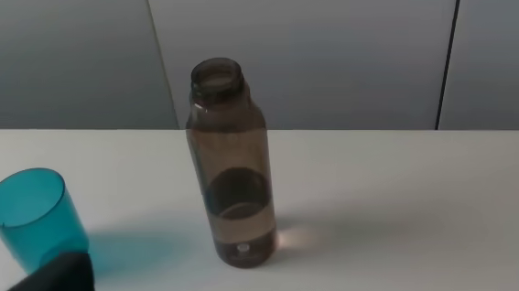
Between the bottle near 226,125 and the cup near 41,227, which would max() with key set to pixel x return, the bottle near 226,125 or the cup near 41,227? the bottle
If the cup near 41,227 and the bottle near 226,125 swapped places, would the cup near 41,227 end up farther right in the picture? yes
